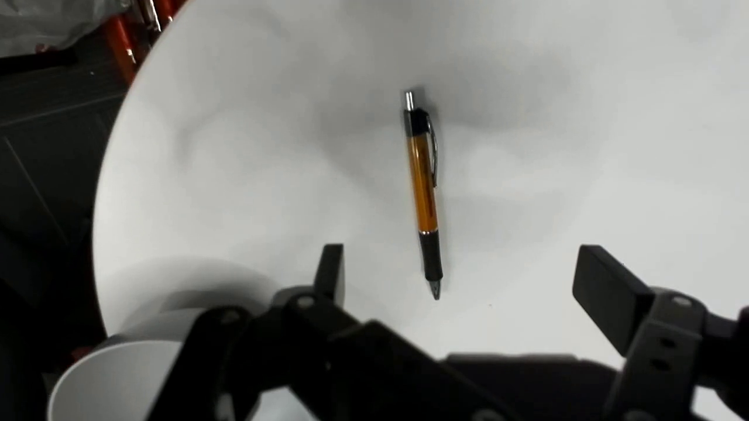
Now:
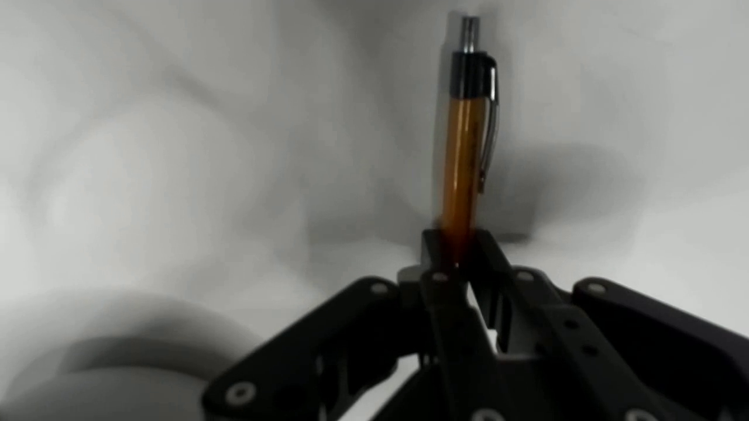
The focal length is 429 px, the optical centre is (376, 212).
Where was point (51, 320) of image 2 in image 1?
[159, 276]
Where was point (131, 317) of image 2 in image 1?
[211, 277]
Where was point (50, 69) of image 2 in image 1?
[185, 124]
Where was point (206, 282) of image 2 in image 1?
[261, 255]
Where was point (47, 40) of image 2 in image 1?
[187, 109]
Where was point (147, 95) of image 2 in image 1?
[238, 140]
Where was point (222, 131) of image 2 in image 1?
[280, 162]
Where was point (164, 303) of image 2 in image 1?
[233, 268]
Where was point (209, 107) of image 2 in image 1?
[274, 148]
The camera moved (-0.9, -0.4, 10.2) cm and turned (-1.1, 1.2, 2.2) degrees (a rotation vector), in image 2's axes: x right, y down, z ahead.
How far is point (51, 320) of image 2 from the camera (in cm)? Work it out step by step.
Match in image 1: (159, 276)
Lens distortion: small
With the camera's turn undone = (159, 276) rotated by (1.1, -1.2, -2.2) degrees = (151, 277)
Parallax in x = 151 - 51 = 100 px
Pixels from centre = 151 - 376 = -225 px
Depth = (focal length * move right - pixels from centre * move ahead) / parallax = (429 * (-0.9) - (-225) * 10.2) / 100 = (-386.1 - (-2295)) / 100 = 1908.9 / 100 = 19.1 cm
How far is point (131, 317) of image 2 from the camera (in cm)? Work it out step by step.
Match in image 1: (211, 277)
Lens distortion: small
With the camera's turn undone = (211, 277) rotated by (1.1, -1.2, -2.2) degrees = (204, 276)
Parallax in x = 204 - 131 = 73 px
Pixels from centre = 204 - 376 = -172 px
Depth = (focal length * move right - pixels from centre * move ahead) / parallax = (429 * (-0.9) - (-172) * 10.2) / 73 = (-386.1 - (-1754.4)) / 73 = 1368.3 / 73 = 18.7 cm
